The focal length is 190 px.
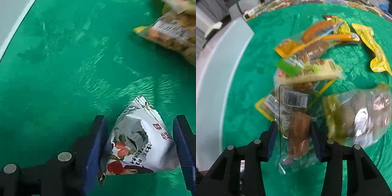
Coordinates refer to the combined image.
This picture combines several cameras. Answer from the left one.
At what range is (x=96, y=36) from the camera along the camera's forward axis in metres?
0.196

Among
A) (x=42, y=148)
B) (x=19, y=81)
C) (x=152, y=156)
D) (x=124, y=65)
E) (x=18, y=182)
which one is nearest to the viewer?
(x=18, y=182)

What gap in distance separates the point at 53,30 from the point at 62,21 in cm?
2.0

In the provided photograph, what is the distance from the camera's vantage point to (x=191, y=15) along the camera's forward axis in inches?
7.07

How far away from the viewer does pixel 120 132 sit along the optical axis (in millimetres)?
100

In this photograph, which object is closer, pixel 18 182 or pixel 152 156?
pixel 18 182

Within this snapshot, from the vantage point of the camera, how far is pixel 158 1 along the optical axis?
24.9cm

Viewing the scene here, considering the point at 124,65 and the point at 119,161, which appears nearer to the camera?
the point at 119,161

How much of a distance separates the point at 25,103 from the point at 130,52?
11.6 centimetres

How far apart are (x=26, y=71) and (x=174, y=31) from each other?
0.156 meters

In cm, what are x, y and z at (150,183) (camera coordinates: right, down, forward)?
(3.6, 6.5, 12.8)

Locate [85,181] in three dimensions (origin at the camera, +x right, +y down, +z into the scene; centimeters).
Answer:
(-0.6, 3.3, 7.1)

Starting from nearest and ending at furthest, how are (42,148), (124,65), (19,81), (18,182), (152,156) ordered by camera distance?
1. (18,182)
2. (152,156)
3. (42,148)
4. (19,81)
5. (124,65)

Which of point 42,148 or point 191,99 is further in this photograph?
point 191,99

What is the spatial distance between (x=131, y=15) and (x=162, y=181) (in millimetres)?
194

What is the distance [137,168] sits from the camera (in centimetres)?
9.3

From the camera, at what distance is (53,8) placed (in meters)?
0.211

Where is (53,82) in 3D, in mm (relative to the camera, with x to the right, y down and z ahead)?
(-39, -12, 162)

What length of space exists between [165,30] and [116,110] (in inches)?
4.08

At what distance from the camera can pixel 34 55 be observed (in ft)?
0.567

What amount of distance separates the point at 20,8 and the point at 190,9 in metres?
0.189

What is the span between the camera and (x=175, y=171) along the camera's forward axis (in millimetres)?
133

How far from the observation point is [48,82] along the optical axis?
0.161m
